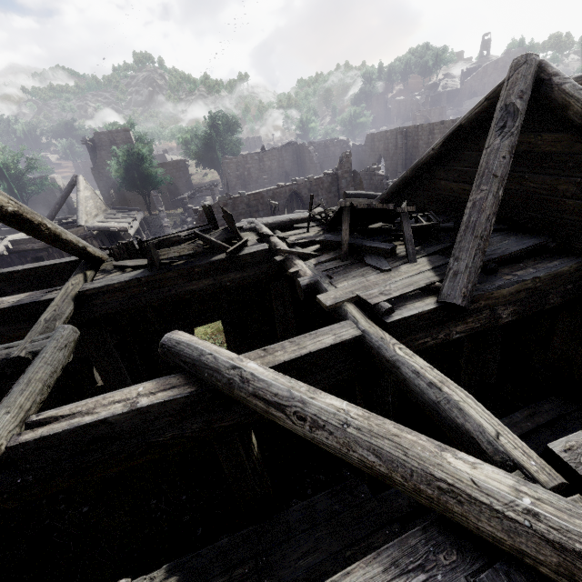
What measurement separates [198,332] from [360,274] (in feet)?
36.5

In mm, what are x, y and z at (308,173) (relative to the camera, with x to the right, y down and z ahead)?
(2407, -15985, 39500)

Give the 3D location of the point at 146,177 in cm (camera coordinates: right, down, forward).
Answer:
(-1587, -1246, 3203)

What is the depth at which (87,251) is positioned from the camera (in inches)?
279

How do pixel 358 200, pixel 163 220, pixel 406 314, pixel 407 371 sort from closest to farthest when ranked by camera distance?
1. pixel 407 371
2. pixel 406 314
3. pixel 358 200
4. pixel 163 220

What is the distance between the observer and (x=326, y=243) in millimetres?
6789

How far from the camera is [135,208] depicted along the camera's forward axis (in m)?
29.5

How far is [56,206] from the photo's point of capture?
20.9 meters

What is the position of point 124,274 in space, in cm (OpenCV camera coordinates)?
(-390, -39, 679)

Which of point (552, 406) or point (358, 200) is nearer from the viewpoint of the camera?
point (552, 406)

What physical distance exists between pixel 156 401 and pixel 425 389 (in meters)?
2.99

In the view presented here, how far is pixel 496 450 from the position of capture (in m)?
2.41

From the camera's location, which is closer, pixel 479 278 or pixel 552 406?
pixel 479 278

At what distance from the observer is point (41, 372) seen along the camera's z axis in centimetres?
405

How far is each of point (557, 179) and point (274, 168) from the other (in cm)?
3849

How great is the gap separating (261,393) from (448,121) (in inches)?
1411

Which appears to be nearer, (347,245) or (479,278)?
(479,278)

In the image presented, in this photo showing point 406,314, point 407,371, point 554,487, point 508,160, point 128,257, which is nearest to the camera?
point 554,487

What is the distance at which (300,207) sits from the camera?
22.9 m

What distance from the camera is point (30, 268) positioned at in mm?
7969

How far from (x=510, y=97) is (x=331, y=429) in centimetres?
606

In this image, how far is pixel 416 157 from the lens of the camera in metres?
34.2

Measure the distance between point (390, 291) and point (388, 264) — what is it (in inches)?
38.1
